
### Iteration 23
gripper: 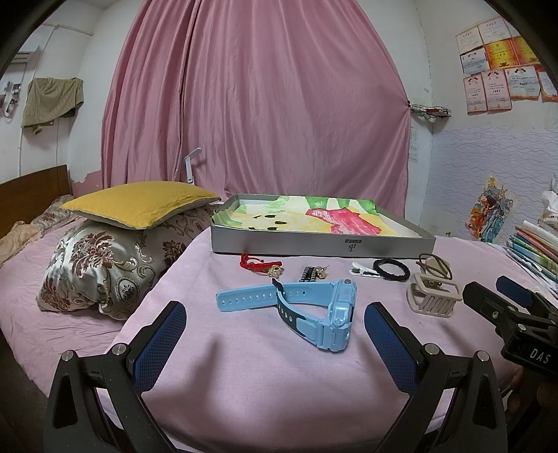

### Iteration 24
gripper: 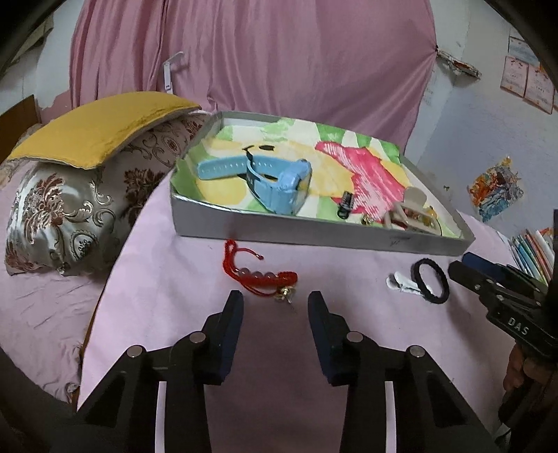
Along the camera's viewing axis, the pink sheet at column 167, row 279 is 12.5 centimeters out.
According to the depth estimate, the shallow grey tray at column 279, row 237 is 15.6 centimeters from the camera.
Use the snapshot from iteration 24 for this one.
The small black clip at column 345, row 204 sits 21.3 centimeters from the camera.
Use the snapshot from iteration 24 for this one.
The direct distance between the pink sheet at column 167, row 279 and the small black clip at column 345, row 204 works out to 17.9 centimeters.
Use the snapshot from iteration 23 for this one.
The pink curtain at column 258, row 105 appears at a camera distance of 119.1 centimeters.
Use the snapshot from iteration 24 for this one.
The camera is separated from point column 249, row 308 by 12.5 centimeters.
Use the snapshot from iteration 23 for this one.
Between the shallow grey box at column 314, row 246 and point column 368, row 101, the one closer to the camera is the shallow grey box at column 314, row 246.
